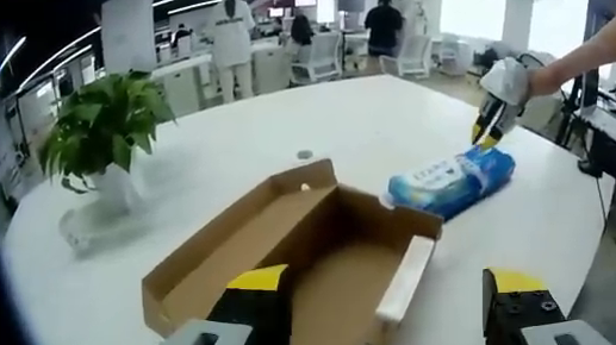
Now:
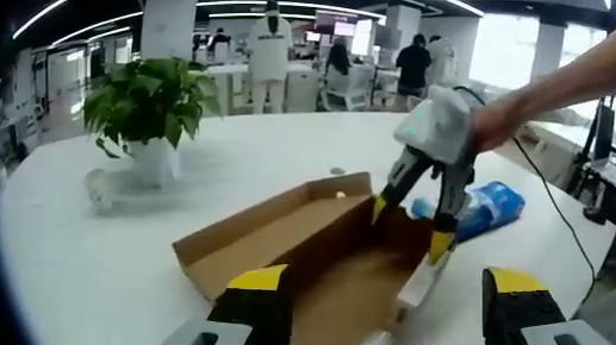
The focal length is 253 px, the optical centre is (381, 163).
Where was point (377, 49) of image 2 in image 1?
[341, 14]
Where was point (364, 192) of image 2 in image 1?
[328, 182]
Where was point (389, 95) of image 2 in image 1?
[360, 58]
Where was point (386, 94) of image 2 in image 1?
[357, 58]
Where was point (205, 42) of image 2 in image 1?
[168, 39]
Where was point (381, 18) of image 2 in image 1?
out of view
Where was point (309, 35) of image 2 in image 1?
[271, 11]
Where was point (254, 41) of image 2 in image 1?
[213, 28]
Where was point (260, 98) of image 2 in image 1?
[228, 84]
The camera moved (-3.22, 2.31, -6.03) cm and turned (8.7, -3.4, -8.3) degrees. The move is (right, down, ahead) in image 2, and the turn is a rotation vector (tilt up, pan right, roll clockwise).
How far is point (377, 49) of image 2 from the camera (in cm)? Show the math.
Match in image 1: (341, 14)
Lens distortion: too large to triangulate
Depth ≈ 375.2 cm
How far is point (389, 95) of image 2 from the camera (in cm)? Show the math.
Match in image 1: (360, 58)
Lens distortion: too large to triangulate
Depth ≈ 400.1 cm
